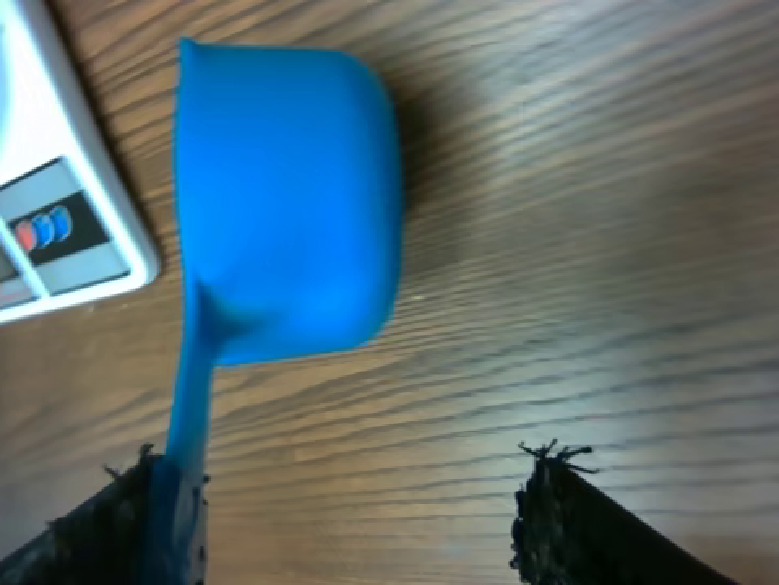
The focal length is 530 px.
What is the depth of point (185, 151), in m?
0.114
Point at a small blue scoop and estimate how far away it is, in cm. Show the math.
Location: (289, 176)
Endpoints: (186, 312), (382, 326)
Apparent span = √((382 − 186)² + (326 − 312)²) = 196 px
True span ≈ 4.7 cm
Distance = focal length × true span / apparent span = 530 × 4.7 / 196 = 12.7 cm
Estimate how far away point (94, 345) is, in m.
0.288
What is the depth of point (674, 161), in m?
0.147
